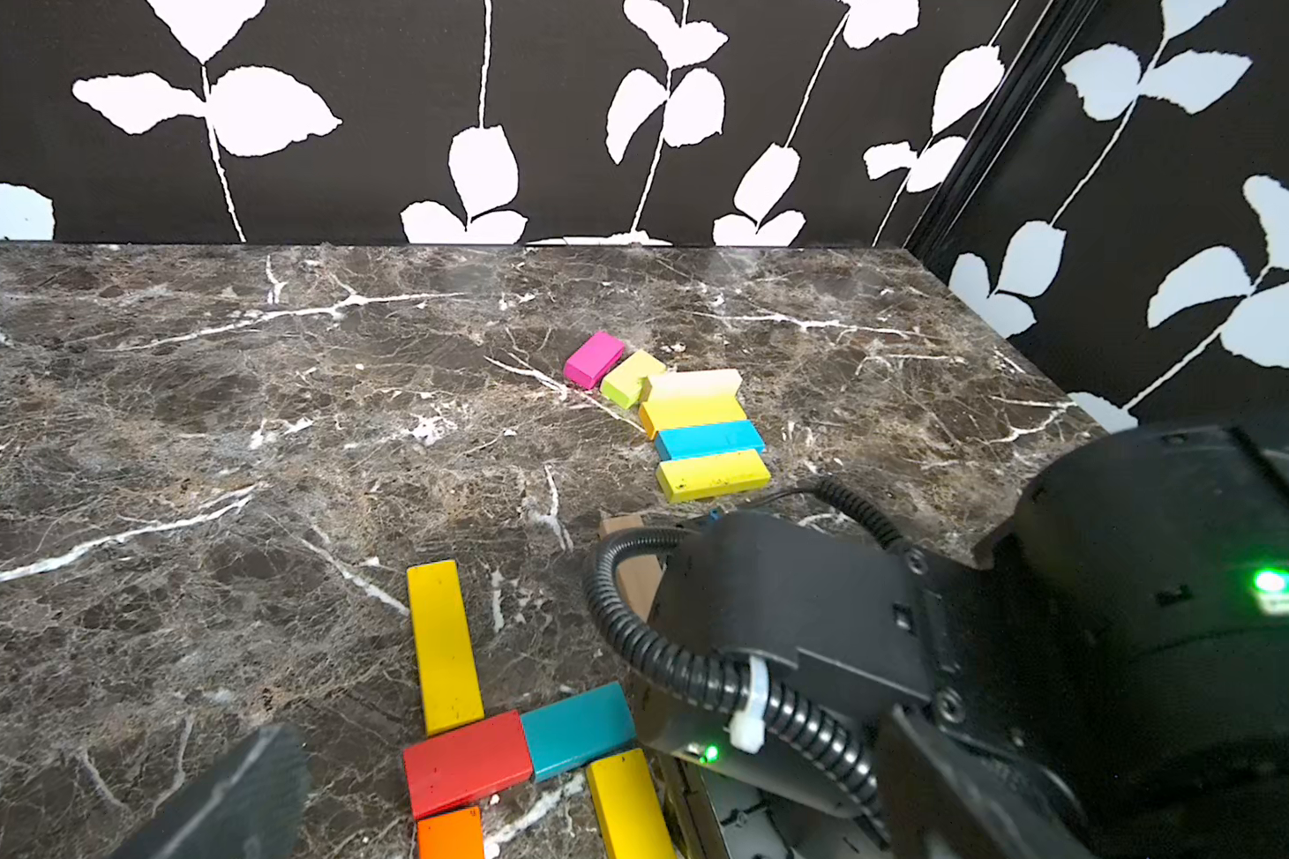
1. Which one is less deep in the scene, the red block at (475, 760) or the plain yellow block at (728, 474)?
The red block
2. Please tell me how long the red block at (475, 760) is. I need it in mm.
Approximately 59 mm
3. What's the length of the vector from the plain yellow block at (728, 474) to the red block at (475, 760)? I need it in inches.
Approximately 10.5 in
